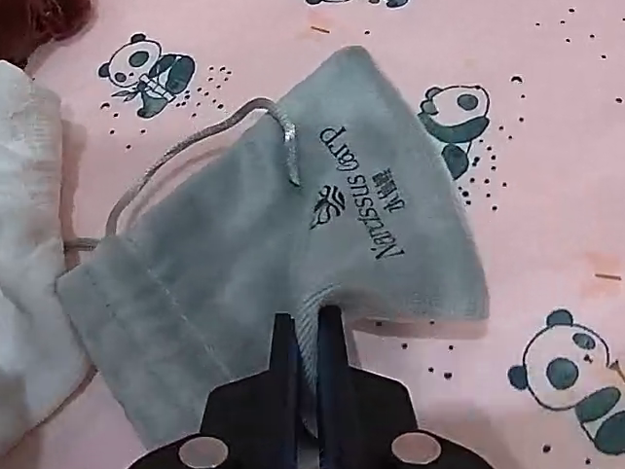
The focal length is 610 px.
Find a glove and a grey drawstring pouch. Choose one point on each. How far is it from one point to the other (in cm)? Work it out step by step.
Glove: pixel (3, 237), depth ≈ 13.7 cm
Grey drawstring pouch: pixel (304, 198), depth ≈ 13.6 cm
Difference across the image ≈ 7.6 cm
Depth difference = 13.7 - 13.6 = 0.1 cm
Straight-line distance = √(difference across the image² + depth difference²) = √(7.6² + 0.1²) = 7.6 cm
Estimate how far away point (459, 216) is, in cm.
12.8
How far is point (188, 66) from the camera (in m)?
0.18
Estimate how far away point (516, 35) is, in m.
0.16
